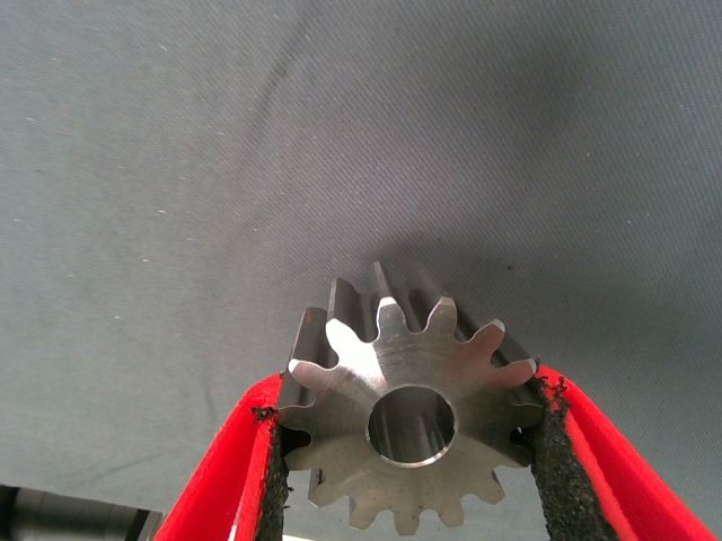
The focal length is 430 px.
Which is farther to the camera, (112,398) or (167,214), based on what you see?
(112,398)

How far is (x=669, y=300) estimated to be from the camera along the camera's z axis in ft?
0.462

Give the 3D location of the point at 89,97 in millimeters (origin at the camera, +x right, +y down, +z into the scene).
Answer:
(-75, -45, 115)

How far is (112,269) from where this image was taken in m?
0.142

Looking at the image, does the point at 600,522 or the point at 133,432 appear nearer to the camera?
the point at 600,522

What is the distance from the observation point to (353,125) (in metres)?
0.117

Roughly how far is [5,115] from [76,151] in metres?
0.019

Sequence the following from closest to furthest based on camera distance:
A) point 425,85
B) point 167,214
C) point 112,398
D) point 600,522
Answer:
1. point 600,522
2. point 425,85
3. point 167,214
4. point 112,398

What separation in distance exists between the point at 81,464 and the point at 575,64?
0.242 m

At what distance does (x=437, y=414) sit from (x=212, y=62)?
3.93 inches

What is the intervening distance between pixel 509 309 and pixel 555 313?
0.052 feet

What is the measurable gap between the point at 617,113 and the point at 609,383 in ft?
0.328

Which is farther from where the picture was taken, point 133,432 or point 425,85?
point 133,432

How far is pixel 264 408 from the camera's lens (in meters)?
0.077

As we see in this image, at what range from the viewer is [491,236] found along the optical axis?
132 millimetres

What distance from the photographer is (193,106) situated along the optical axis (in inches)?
4.54

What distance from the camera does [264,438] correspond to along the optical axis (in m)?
0.071

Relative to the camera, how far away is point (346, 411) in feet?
0.249

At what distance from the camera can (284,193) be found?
12.7 cm

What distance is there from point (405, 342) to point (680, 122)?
0.327 feet

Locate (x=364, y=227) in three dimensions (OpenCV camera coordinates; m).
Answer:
(-0.001, -0.011, 0.132)

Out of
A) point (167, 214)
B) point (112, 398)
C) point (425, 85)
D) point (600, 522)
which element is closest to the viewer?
point (600, 522)

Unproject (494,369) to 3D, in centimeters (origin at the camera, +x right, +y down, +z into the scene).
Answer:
(2.2, 1.8, 7.6)
